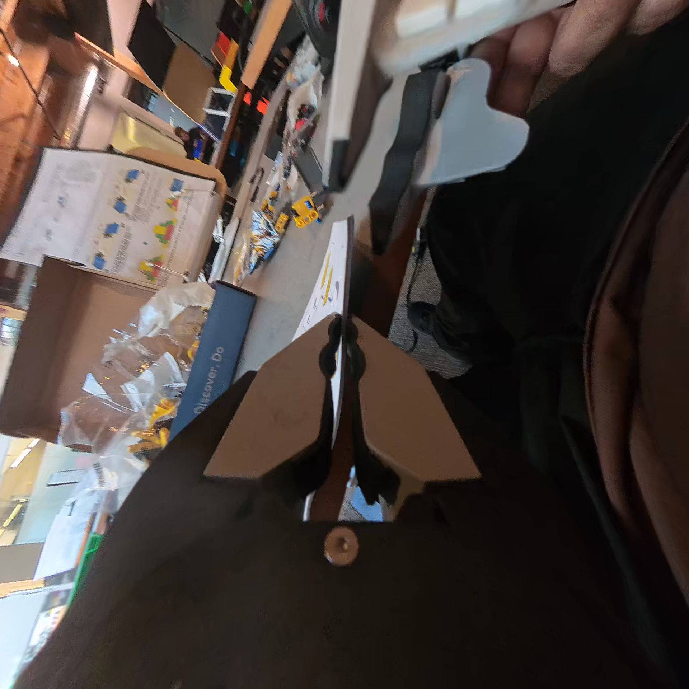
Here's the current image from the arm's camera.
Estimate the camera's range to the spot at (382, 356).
10.2cm.
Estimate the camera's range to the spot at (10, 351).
463.9cm.
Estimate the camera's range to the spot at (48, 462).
353.1cm.
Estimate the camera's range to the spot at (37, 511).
343.0cm.
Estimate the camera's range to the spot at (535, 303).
20.9cm.
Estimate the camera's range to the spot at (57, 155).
67.5cm.
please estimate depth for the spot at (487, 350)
34.7cm.
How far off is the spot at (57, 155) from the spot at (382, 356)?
99.7cm.
